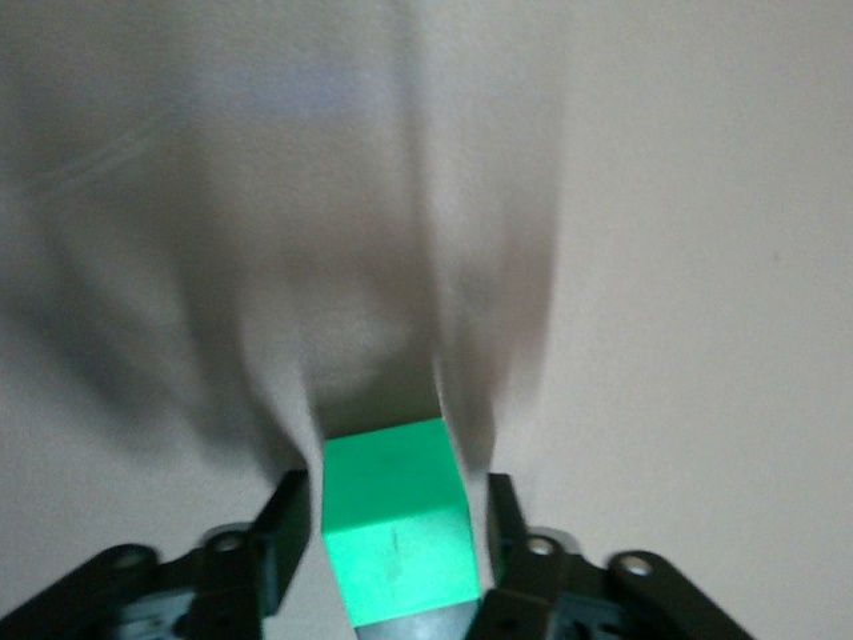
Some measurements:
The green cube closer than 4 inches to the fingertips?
Yes.
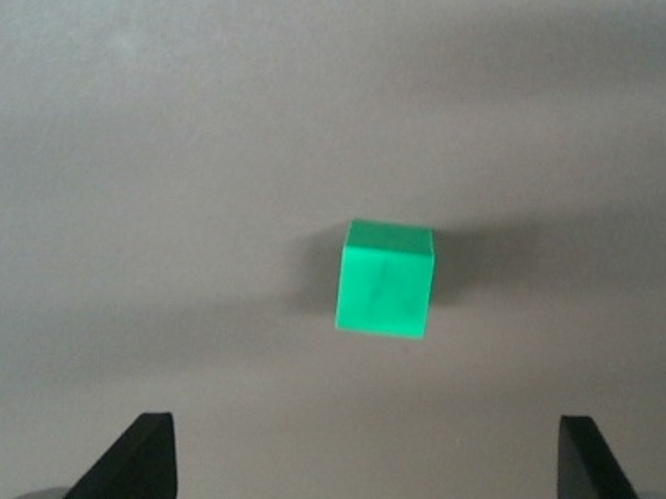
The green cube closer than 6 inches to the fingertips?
Yes.
